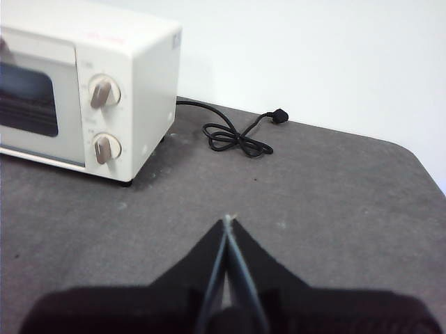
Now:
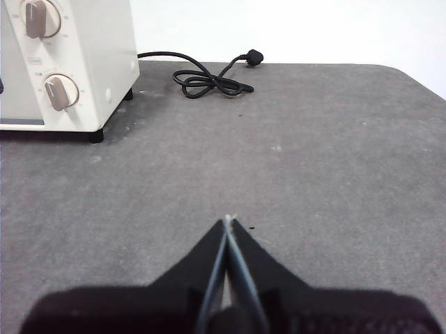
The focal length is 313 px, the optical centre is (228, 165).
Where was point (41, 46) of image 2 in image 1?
[99, 112]
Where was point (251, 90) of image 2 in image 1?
[271, 152]
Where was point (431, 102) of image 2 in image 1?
[434, 199]
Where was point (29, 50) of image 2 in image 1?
[88, 113]
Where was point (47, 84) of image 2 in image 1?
[97, 144]
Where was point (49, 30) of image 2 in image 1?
[109, 101]
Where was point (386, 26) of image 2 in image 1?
[408, 112]
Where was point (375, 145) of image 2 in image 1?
[370, 240]
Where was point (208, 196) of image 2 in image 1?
hidden
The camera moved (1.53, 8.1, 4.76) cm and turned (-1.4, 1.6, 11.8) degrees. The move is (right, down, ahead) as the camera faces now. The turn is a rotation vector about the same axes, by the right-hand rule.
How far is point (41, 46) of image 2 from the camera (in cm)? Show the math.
Same point in image 1: (99, 112)
Lens distortion: small
With the camera's turn undone = (99, 112) rotated by (1.4, -1.6, -11.8) degrees = (79, 132)
Disparity in y = 132 − 46 = 86 px
Pixels from centre = 132 − 165 = -33 px
Depth = (focal length × move down − pixels from centre × move ahead) ÷ disparity = (313 × 8.1 − (-33) × 4.76) ÷ 86 = (2535.3 − (-157.08)) ÷ 86 = 2692.38 ÷ 86 = 31.3 cm
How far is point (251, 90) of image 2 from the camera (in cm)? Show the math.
Same point in image 1: (271, 152)
Lens distortion: small
With the camera's turn undone = (271, 152) rotated by (1.4, -1.6, -11.8) degrees = (258, 137)
Disparity in y = 137 − 90 = 47 px
Pixels from centre = 137 − 165 = -28 px
Depth = (focal length × move down − pixels from centre × move ahead) ÷ disparity = (313 × 8.1 − (-28) × 4.76) ÷ 47 = (2535.3 − (-133.28)) ÷ 47 = 2668.58 ÷ 47 = 56.8 cm
